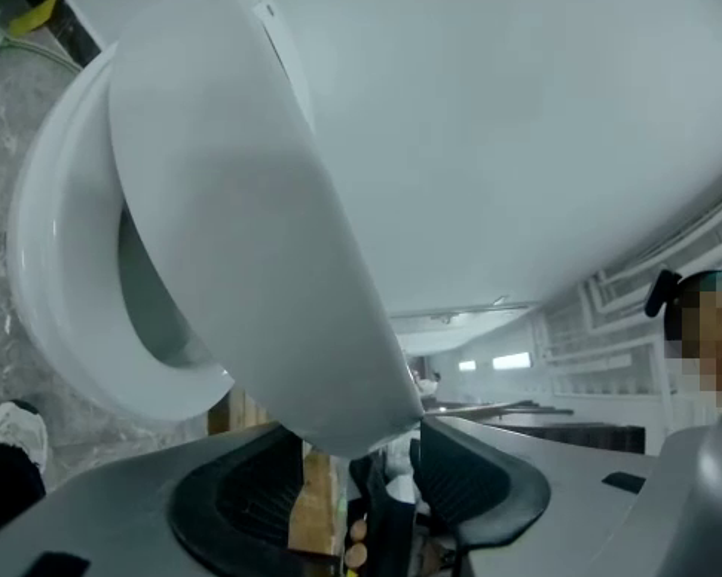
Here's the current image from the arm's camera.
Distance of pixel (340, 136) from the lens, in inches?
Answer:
23 in
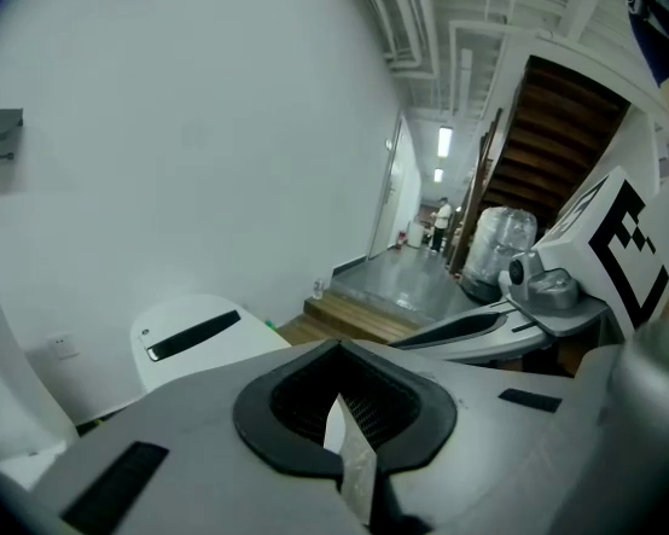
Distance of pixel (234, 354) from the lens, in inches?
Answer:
18 in
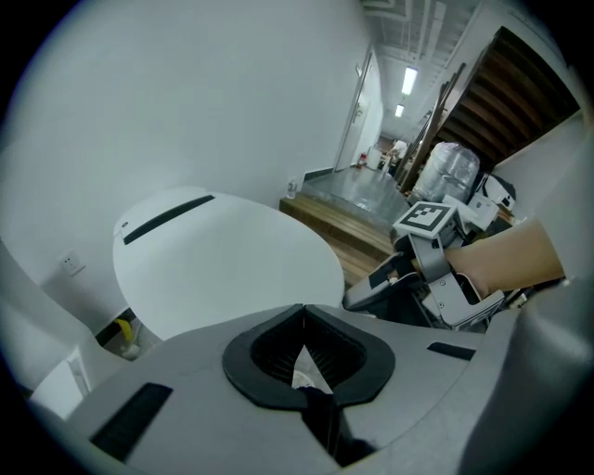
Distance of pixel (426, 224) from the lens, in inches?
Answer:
5 in
